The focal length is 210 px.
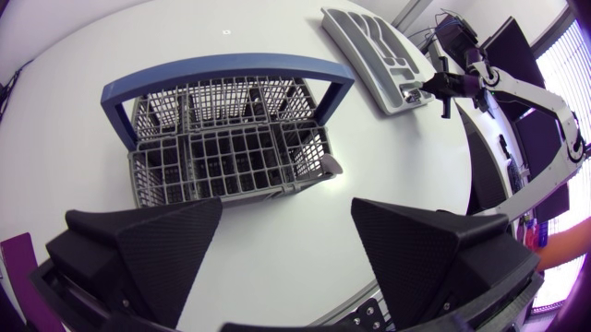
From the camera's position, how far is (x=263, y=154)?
220 millimetres

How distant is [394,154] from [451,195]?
25.6 cm

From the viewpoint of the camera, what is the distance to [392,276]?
63 millimetres

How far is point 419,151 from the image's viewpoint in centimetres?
46.6

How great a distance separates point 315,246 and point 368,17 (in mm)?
702

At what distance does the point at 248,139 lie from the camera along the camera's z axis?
0.222 m

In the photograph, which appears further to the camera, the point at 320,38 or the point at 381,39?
the point at 381,39

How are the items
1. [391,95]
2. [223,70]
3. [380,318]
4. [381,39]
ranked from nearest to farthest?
1. [223,70]
2. [380,318]
3. [391,95]
4. [381,39]

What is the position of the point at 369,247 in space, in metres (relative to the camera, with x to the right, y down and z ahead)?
(0.038, 0.045, 0.084)

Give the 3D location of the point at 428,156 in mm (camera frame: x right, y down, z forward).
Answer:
(380, 16, 472)

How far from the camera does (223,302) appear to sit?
0.789 feet

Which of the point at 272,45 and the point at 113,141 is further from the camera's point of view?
the point at 272,45

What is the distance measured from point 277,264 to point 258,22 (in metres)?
0.545

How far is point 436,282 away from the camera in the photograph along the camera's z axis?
0.039 metres

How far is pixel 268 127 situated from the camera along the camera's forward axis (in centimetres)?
22.6

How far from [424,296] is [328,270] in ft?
0.991

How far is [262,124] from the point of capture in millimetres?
224
